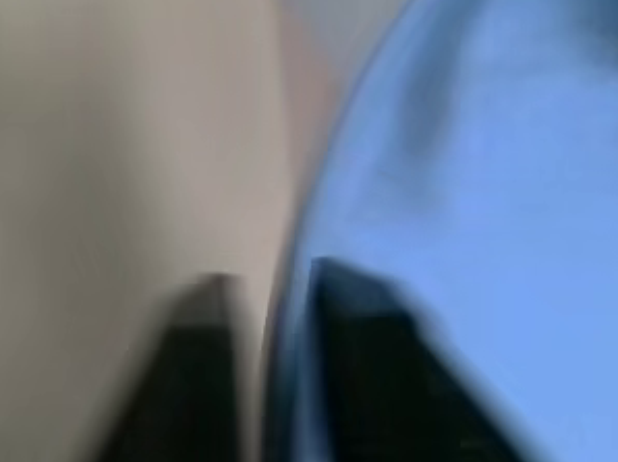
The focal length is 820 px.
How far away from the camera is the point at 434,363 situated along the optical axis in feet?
0.254

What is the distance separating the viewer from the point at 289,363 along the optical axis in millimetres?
82

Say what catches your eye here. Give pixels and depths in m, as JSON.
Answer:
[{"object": "blue plate", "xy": [610, 274], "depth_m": 0.141}]

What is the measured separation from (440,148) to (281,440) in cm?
5.9

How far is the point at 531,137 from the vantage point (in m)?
0.136

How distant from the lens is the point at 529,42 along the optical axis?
0.451 ft

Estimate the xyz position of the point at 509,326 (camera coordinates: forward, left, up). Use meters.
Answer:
(0.126, -0.029, -0.014)

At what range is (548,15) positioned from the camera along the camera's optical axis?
140mm

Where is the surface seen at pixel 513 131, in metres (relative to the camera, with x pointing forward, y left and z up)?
(0.134, -0.031, 0.015)

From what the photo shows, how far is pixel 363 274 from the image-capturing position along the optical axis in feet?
0.288

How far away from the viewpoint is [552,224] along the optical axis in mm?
136

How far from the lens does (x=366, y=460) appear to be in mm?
70
